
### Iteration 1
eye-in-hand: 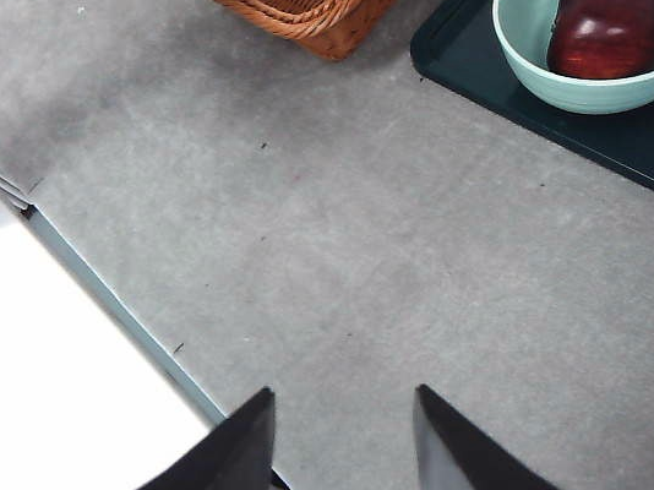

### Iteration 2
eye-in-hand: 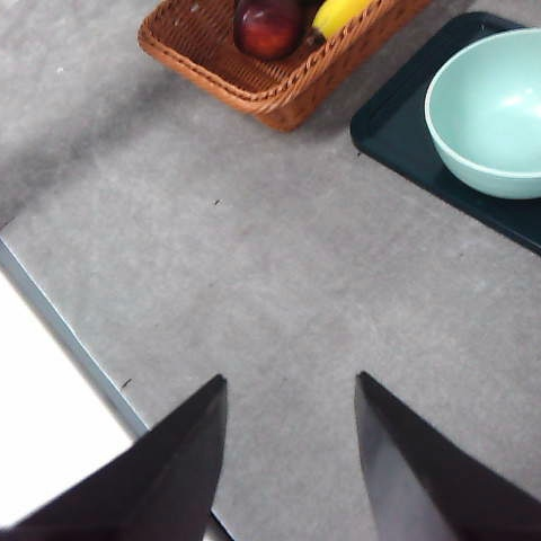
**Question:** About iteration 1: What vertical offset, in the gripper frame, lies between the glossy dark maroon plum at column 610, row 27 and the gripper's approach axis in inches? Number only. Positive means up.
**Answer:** +3.4

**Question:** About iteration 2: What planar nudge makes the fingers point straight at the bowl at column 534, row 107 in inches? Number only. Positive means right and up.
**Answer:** (+7.0, +1.9)

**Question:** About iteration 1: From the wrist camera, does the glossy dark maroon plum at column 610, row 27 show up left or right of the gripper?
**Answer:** right

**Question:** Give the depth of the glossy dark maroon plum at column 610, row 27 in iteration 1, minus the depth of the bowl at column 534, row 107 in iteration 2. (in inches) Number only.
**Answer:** -3.0

